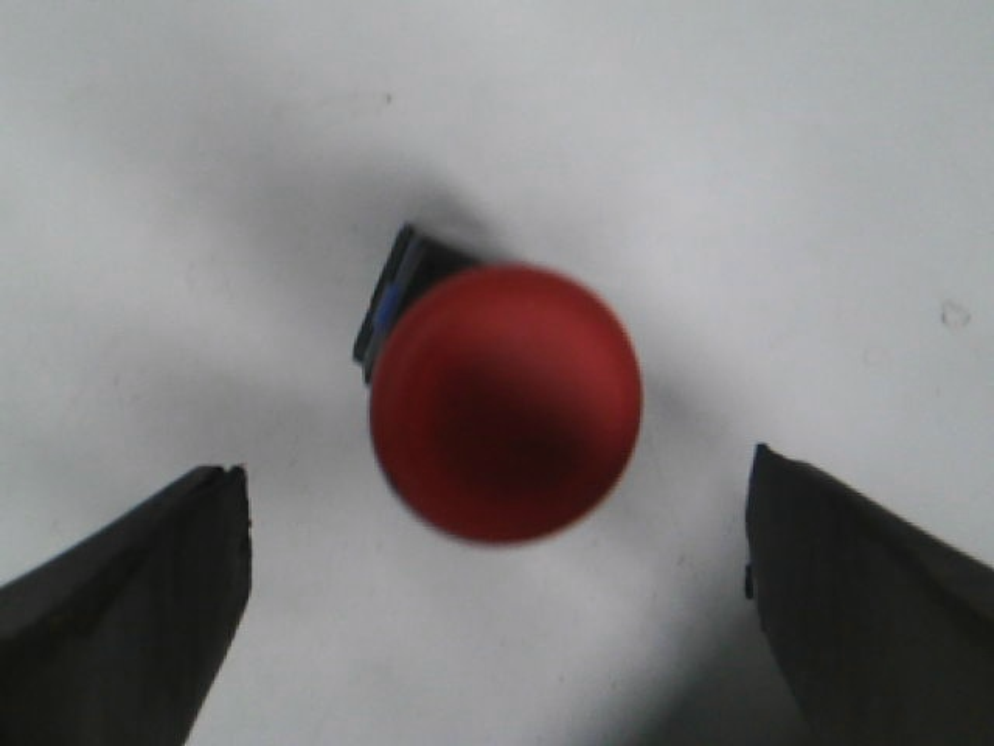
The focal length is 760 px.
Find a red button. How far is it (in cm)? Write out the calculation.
Position in the image: (505, 403)
Edges: (505, 266), (505, 540)
Size in the image = 540 - 266 = 274 px
Actual size ~ 3.8 cm
Distance = focal length * actual size / size in the image = 760 * 3.8 / 274 = 10.5 cm
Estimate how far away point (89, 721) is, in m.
0.071
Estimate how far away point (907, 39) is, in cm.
18.1
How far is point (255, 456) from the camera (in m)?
0.174
